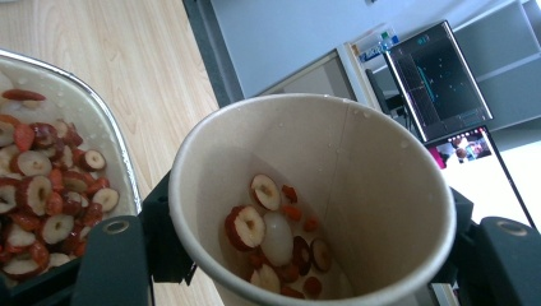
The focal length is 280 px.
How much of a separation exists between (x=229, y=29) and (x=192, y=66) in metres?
1.392

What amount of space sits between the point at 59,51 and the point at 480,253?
383mm

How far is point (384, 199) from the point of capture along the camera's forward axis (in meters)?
0.094

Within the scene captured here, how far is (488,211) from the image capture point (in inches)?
57.67

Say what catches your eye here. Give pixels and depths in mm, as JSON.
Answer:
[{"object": "round tan paper cup", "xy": [332, 191], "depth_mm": 121}]

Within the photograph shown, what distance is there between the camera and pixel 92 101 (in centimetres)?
17.0

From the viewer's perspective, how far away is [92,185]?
6.39 inches

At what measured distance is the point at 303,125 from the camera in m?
0.108

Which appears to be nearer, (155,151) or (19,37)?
(19,37)

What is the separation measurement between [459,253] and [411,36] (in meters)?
1.858

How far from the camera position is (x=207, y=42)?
5.635 feet

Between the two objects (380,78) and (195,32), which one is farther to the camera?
(380,78)

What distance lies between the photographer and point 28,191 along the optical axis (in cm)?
11.9

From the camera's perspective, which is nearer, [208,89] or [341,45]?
[208,89]

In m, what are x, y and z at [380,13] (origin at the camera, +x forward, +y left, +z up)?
(1.288, -0.523, 0.658)

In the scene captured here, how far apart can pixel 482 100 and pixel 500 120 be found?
0.339 m

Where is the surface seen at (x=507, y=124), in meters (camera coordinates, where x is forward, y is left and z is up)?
(1.667, -1.445, 0.179)

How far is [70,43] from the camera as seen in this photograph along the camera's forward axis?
30.9cm
